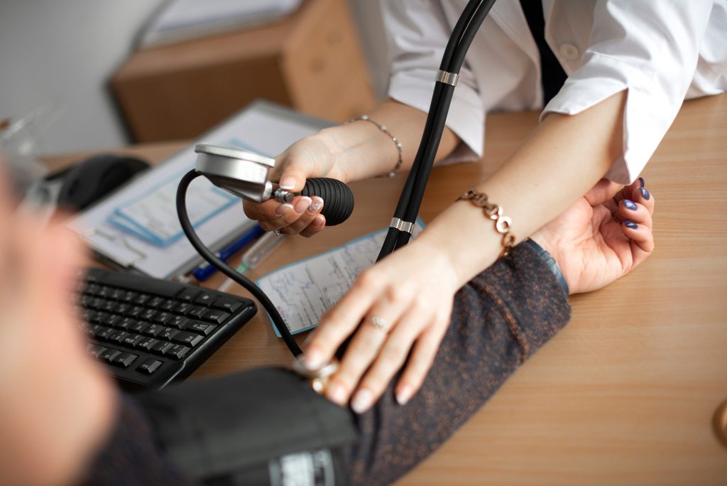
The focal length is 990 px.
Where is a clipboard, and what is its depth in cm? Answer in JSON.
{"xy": [214, 229], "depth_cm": 115.4}
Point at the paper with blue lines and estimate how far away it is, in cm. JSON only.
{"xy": [321, 280], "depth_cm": 101.6}
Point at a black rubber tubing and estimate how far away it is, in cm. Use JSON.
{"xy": [228, 268], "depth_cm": 96.0}
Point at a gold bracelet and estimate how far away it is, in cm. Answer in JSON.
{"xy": [493, 216], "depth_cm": 90.1}
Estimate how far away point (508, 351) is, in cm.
86.0
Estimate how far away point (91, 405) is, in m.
0.698
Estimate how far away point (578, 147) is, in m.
0.913
